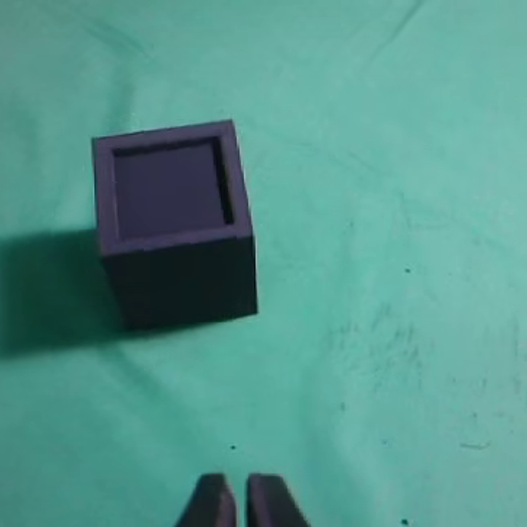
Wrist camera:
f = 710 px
The longest measurement of the dark box located at (174,221) is around 11 centimetres.
The span of the dark box located at (174,221) from edge to edge is 8 centimetres.
In the comparison between the green cloth located at (469,215) and the dark box located at (174,221), the closer to the camera is the dark box.
